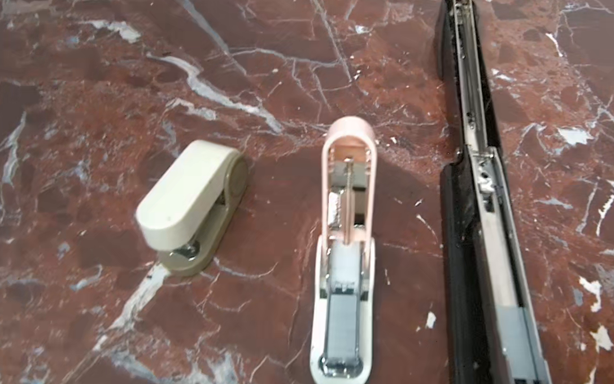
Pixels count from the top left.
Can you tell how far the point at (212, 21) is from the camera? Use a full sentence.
The depth of the point at (212, 21) is 31.8 cm.
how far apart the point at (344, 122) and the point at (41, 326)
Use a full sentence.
The distance from the point at (344, 122) to the point at (41, 326) is 17.0 cm.
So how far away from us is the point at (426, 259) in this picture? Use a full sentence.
The depth of the point at (426, 259) is 19.8 cm.
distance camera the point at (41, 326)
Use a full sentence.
From the lens, the point at (41, 326) is about 19.8 cm away.
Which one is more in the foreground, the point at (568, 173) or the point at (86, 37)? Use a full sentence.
Between the point at (568, 173) and the point at (86, 37), the lens is nearest to the point at (568, 173).
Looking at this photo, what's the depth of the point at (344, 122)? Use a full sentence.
Relative to the camera, the point at (344, 122) sits at a depth of 15.7 cm.
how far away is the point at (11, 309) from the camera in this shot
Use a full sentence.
The distance between the lens and the point at (11, 309) is 20.3 cm.
